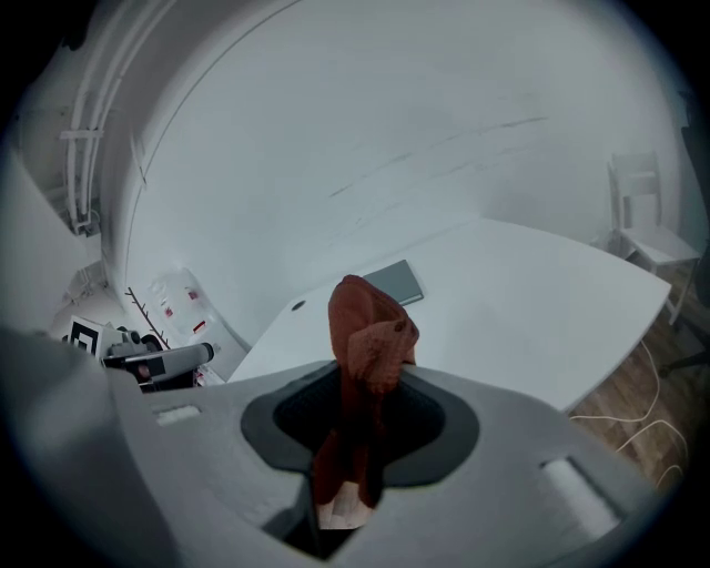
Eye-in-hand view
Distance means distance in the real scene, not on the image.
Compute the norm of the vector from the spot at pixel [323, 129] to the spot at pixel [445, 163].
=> Approx. 48.0 centimetres.
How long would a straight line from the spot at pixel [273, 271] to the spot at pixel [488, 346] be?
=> Approx. 86.7 centimetres.
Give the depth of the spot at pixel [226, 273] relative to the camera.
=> Approx. 86.1 centimetres.
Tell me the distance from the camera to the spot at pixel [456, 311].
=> Approx. 26.4 centimetres.
